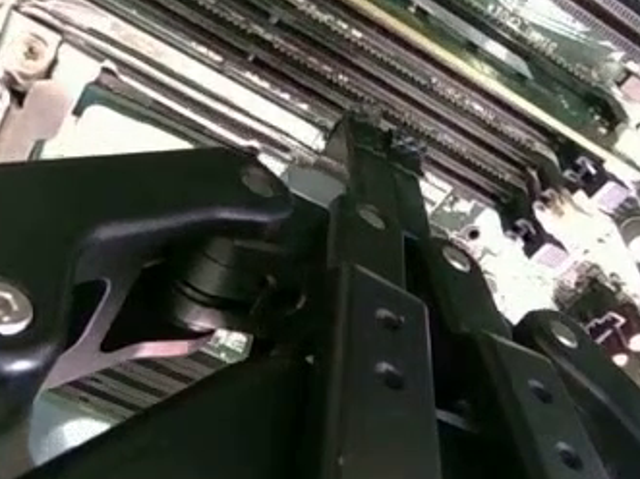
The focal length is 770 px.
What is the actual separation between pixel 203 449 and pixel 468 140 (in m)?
0.119

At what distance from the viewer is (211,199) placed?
0.104 m

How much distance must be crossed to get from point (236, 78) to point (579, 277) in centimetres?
10.4

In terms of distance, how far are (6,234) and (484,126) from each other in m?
0.120

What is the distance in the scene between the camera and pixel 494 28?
0.158 m

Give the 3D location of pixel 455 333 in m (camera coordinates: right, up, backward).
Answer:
(0.018, -0.012, -0.103)

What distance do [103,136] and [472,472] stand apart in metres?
0.119

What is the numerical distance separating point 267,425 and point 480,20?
10.8 cm

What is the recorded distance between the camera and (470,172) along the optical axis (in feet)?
0.588

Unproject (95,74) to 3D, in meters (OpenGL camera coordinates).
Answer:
(-0.048, 0.036, -0.163)

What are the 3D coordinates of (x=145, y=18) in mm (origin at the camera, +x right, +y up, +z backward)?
(-37, 48, -163)

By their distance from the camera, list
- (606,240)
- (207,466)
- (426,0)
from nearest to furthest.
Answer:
(207,466) < (426,0) < (606,240)

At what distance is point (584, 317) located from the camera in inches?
8.04

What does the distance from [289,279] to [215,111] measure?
2.94 inches

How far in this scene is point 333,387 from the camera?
0.255 feet

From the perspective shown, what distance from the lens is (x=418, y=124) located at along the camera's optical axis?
0.177 m

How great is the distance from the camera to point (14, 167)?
0.091m

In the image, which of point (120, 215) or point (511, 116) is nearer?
point (120, 215)

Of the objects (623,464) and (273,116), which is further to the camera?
(273,116)

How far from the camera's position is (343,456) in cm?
6.8

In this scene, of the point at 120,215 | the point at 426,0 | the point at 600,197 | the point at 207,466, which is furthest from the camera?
the point at 600,197

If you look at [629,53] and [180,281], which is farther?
[629,53]

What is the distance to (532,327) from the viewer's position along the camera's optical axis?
117mm
